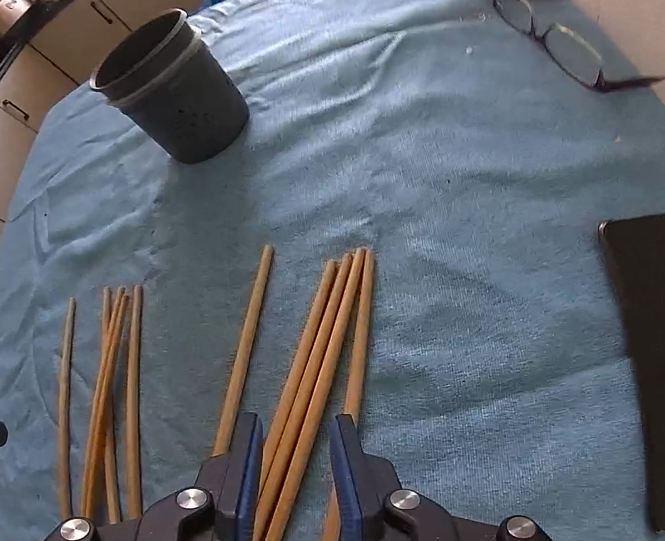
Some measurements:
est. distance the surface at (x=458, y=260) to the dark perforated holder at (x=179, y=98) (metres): 0.199
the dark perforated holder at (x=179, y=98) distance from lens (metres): 0.224
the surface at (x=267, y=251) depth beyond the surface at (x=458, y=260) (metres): 0.031
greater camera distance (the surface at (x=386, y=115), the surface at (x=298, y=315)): surface at (x=386, y=115)
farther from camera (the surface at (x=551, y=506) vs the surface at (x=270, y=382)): surface at (x=270, y=382)
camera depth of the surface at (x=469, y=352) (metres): 0.176
